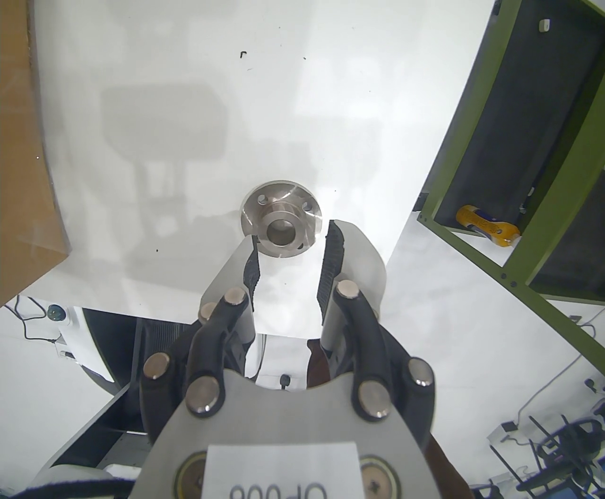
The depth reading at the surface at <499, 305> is 104 cm.
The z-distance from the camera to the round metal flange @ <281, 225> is 15 cm.
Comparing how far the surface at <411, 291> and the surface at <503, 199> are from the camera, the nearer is the surface at <503, 199>.
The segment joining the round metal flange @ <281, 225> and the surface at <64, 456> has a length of 73 cm.
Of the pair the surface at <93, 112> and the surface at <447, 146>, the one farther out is the surface at <447, 146>.
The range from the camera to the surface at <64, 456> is 42 cm.
